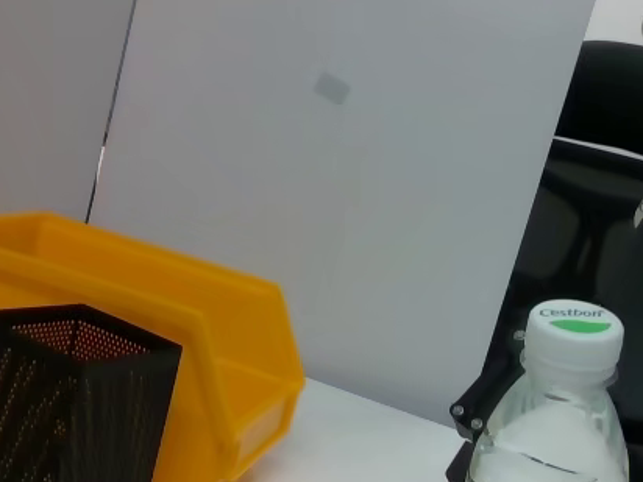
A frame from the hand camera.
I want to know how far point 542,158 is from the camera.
I'd estimate 83.5 cm.
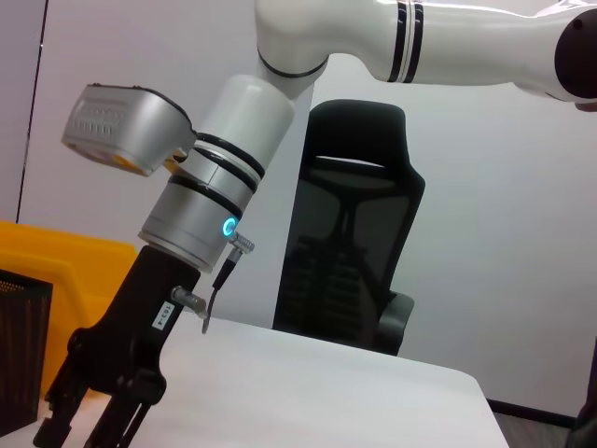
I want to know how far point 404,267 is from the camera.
I'd estimate 249.0 cm.
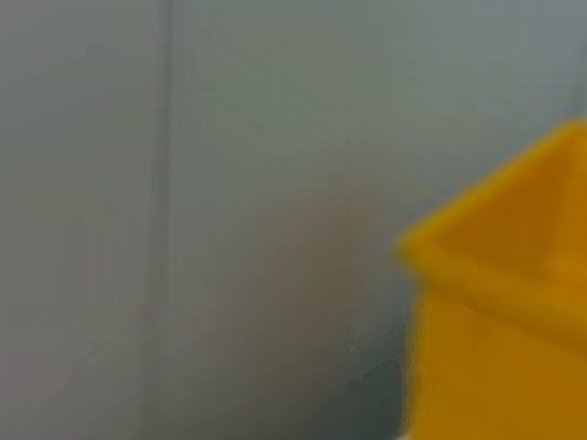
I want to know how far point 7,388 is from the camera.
I'd estimate 40.2 cm.
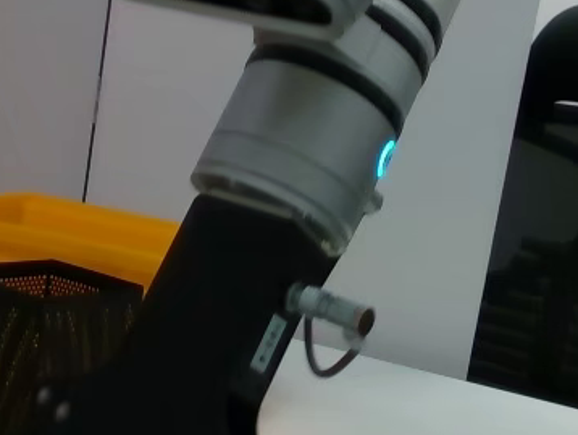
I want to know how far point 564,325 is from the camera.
I'd estimate 174.0 cm.
